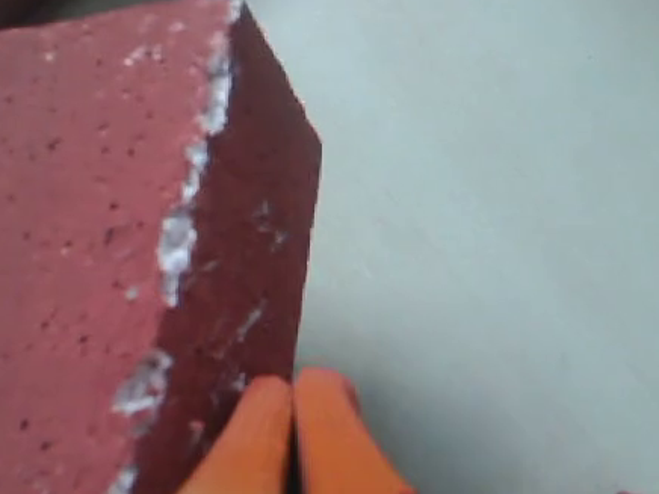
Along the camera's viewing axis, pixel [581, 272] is 8.9 inches out.
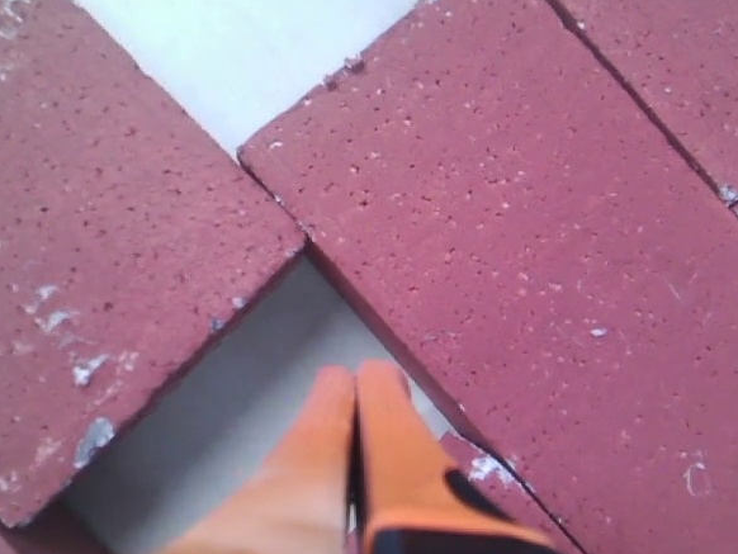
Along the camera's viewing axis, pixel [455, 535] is 2.7 inches out.
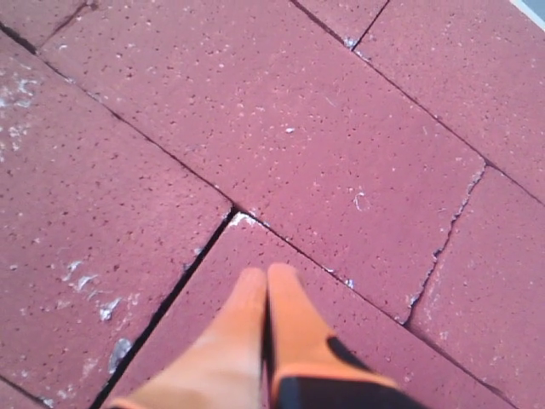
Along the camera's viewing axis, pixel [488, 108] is 10.8 inches out.
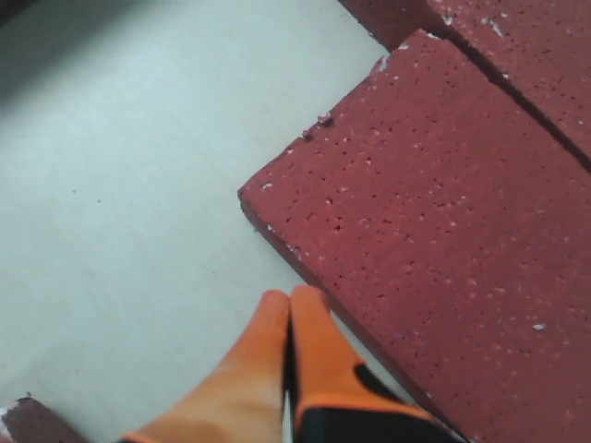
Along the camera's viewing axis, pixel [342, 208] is 7.4 inches out.
